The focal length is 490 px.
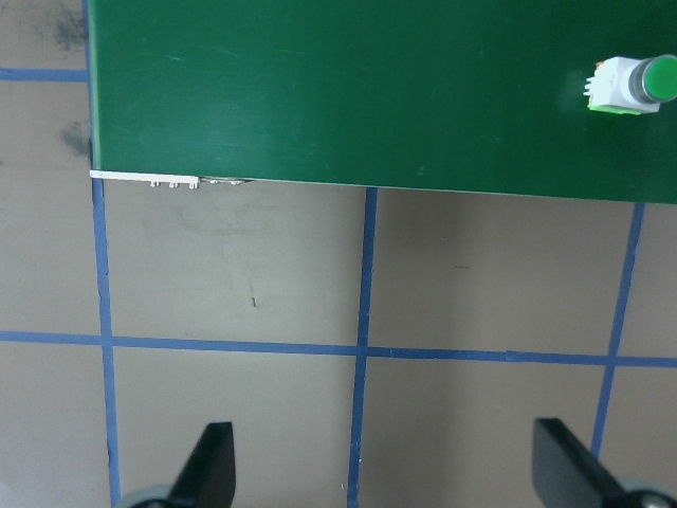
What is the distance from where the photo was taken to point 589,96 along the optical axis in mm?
351

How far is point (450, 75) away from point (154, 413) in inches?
15.92

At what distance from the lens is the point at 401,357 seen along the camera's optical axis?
466 mm

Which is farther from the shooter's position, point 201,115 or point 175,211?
point 175,211

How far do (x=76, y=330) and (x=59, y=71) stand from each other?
23.1cm

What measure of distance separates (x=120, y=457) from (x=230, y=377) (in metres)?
0.143

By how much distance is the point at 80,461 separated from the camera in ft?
1.593

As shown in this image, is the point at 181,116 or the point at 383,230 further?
the point at 383,230

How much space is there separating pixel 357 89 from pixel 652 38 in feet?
0.697

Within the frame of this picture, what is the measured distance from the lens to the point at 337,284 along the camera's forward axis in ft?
1.477

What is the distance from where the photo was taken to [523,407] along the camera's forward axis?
47.8cm

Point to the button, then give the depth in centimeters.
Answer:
[629, 85], 31.8 centimeters

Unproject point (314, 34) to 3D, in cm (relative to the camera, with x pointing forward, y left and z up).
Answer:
(34.0, 2.1, 15.1)

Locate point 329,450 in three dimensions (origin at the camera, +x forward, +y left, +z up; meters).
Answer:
(0.485, 0.015, -0.198)

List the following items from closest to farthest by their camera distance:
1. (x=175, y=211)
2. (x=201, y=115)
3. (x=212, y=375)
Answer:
(x=201, y=115)
(x=175, y=211)
(x=212, y=375)

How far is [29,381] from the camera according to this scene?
0.467 m

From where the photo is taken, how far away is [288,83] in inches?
13.62

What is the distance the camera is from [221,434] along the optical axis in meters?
0.135
